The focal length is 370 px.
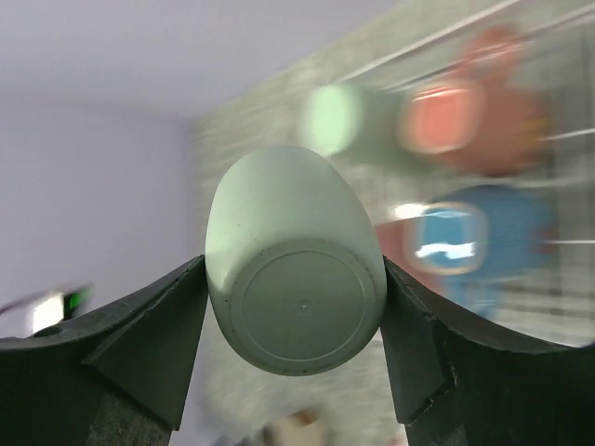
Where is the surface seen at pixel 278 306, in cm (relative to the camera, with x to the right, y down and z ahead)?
(-0.8, 2.5, 10.9)

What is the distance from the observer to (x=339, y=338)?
114 millimetres

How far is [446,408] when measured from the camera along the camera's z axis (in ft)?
0.24

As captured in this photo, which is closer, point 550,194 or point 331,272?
point 331,272

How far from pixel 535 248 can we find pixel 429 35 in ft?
0.88

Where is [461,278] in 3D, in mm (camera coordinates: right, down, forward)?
(112, 41, 260)

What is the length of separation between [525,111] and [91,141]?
0.82 m

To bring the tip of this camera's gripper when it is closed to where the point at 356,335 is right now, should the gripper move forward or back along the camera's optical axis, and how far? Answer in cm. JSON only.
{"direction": "back", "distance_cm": 3.5}

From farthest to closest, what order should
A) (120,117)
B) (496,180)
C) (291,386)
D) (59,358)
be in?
(120,117), (291,386), (496,180), (59,358)

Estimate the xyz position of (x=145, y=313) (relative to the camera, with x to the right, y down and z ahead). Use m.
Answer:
(-0.040, 0.023, 0.091)

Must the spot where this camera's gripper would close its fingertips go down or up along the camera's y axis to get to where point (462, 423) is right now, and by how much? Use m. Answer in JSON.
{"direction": "down", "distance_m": 0.020}

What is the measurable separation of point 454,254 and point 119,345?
218 millimetres

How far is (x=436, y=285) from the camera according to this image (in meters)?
0.28

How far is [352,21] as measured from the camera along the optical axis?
487 mm

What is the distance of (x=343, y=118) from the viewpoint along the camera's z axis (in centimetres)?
28.4

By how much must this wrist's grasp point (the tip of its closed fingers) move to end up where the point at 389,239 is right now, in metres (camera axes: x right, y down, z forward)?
(0.078, -0.003, 0.163)

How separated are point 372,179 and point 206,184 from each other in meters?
0.47

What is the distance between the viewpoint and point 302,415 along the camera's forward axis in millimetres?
583

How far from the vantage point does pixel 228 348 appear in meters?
0.78

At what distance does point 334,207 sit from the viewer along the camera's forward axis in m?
0.12

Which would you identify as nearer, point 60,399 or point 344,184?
point 60,399

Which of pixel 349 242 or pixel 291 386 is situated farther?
pixel 291 386

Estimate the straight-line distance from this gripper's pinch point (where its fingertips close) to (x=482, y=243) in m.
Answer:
0.16

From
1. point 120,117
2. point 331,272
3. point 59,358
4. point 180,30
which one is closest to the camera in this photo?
point 59,358

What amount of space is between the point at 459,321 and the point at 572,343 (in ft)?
1.06

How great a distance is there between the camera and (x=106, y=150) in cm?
80.9

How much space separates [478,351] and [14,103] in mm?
918
